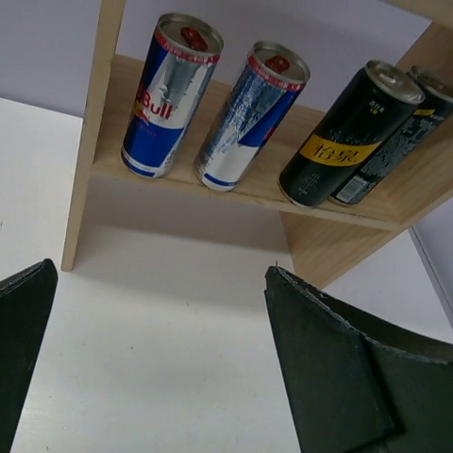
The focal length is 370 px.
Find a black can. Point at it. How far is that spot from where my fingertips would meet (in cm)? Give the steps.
Where the fingertips would meet: pixel (159, 272), depth ≈ 14.9 cm
Black can: pixel (381, 96), depth ≈ 29.4 cm
Ahead = object depth - fingertip depth = 29.4 - 14.9 = 14.5 cm
Right of the fingertips ≈ 17.3 cm
Down from the fingertips ≈ -12.4 cm
Distance = √(ahead² + right² + down²) = √(14.5² + 17.3² + (-12.4)²) = 25.8 cm
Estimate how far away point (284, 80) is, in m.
0.279
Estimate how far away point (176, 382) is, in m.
0.469
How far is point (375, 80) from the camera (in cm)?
29.4
